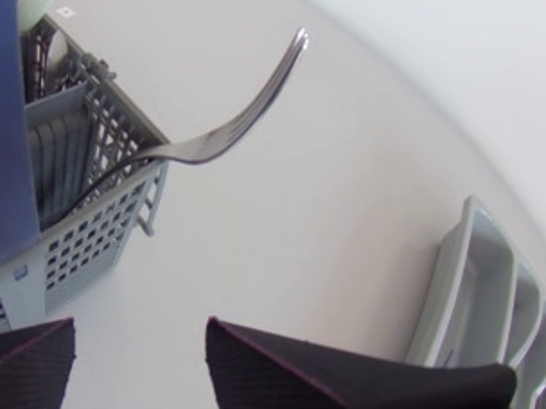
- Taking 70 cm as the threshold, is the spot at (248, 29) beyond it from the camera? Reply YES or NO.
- NO
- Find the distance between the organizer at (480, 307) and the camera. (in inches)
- 15 in
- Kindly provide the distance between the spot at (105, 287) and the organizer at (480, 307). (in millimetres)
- 358 mm
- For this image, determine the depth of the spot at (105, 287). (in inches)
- 9 in
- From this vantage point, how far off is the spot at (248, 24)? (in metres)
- 0.48 m
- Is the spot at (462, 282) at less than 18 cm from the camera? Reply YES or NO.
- NO
